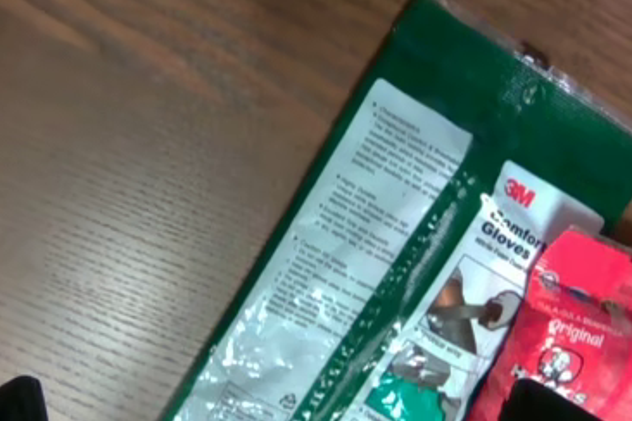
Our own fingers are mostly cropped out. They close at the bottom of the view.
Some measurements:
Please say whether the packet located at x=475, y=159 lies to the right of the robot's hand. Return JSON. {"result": true}
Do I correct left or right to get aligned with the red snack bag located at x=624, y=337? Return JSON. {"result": "right"}
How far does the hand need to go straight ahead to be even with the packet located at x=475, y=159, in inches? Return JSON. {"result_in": 6.5}
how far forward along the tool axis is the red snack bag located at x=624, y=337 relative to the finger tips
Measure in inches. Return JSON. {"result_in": 5.1}
